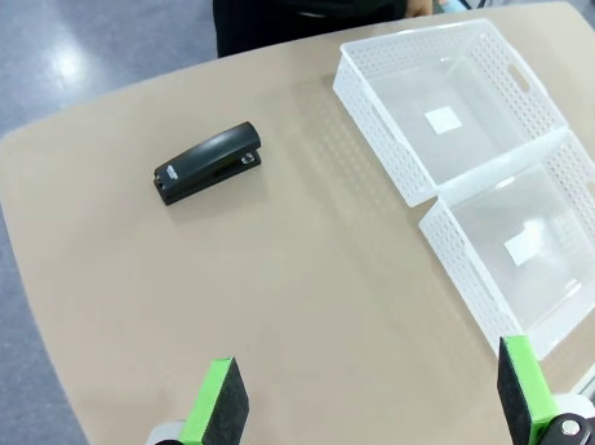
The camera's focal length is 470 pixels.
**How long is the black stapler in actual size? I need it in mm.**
117 mm or so.

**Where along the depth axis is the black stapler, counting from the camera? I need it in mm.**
Maybe 468 mm.

